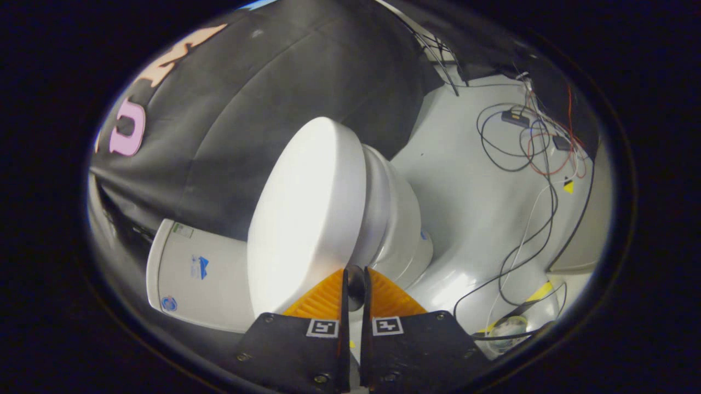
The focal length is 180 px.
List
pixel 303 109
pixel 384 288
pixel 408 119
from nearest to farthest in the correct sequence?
pixel 384 288 < pixel 303 109 < pixel 408 119

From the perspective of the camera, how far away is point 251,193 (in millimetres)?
686

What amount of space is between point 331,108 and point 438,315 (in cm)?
68.5

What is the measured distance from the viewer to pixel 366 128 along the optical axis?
66.6 cm

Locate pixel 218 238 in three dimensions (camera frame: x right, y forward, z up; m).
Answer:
(-0.409, 0.415, -0.120)

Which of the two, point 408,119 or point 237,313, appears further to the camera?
point 408,119

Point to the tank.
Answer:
(195,273)

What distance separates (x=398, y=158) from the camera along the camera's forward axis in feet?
2.464

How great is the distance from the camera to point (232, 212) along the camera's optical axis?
704 millimetres

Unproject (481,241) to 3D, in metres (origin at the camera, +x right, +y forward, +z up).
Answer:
(0.351, 0.402, -0.120)

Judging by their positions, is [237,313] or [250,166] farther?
[250,166]

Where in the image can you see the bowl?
(397,218)

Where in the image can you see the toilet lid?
(306,213)

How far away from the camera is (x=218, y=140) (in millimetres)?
473

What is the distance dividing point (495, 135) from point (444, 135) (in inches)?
8.98

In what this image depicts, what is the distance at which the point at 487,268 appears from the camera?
352 mm

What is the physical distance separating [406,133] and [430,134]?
0.375 feet

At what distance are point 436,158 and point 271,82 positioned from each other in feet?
2.235

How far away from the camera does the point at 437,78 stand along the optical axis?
671 millimetres

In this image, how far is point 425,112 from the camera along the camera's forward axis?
753 millimetres
